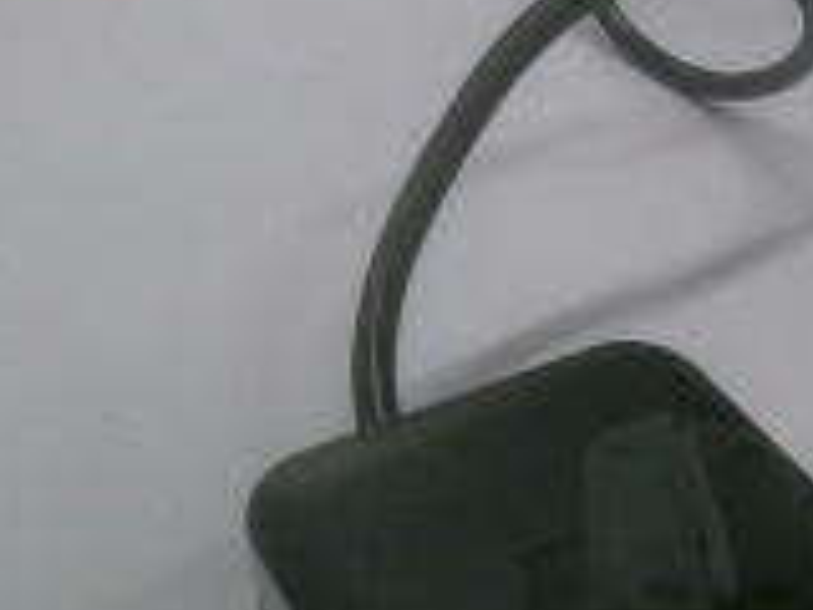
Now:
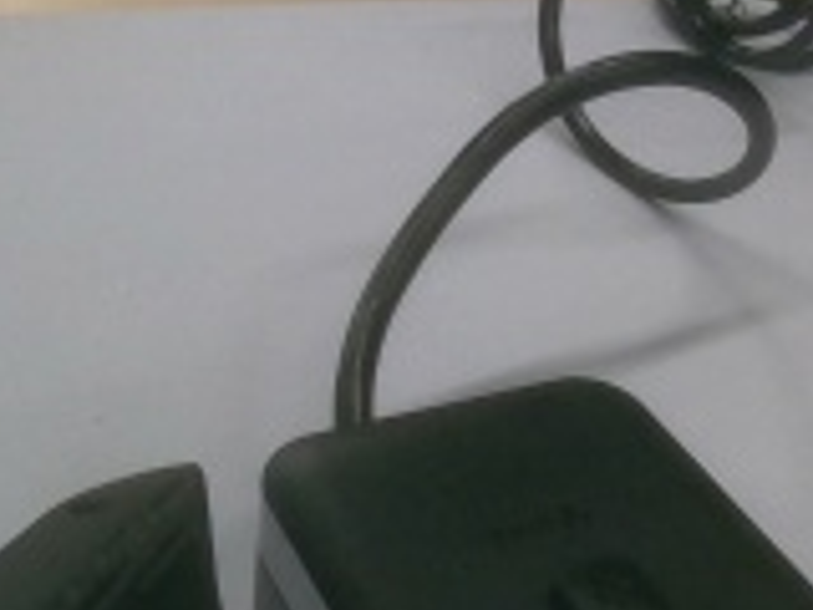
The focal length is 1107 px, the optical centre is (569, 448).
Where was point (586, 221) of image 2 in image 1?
[630, 132]
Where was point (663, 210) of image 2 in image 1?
[713, 110]
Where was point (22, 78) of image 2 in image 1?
[11, 42]
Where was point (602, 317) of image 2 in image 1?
[654, 241]
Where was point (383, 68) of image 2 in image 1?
out of view
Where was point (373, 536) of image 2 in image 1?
[381, 569]
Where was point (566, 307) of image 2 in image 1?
[614, 234]
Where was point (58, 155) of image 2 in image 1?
[53, 123]
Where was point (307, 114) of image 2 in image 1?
[316, 46]
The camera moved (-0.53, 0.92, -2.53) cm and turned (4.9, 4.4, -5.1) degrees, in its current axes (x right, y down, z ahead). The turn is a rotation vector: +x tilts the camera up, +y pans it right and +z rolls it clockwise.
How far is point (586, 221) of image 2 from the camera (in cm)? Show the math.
Same point in image 1: (630, 132)
Lens distortion: small
With the camera's turn undone = (630, 132) rotated by (-4.9, -4.4, 5.1) degrees = (568, 235)
Disparity in x = 568 - 586 = -18 px
Pixels from centre = 568 - 569 = -1 px
Depth = (focal length * move right - pixels from centre * move ahead) / disparity = (1107 * (-0.53) - (-1) * (-2.53)) / (-18) = (-586.71 - 2.53) / (-18) = -589.24 / (-18) = 32.7 cm
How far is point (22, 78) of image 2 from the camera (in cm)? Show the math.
Same point in image 1: (11, 42)
Lens distortion: small
With the camera's turn undone = (11, 42) rotated by (-4.9, -4.4, 5.1) degrees = (-46, 80)
Disparity in x = -46 - 22 = -68 px
Pixels from centre = -46 - 569 = -615 px
Depth = (focal length * move right - pixels from centre * move ahead) / disparity = (1107 * (-0.53) - (-615) * (-2.53)) / (-68) = (-586.71 - 1555.95) / (-68) = -2142.66 / (-68) = 31.5 cm
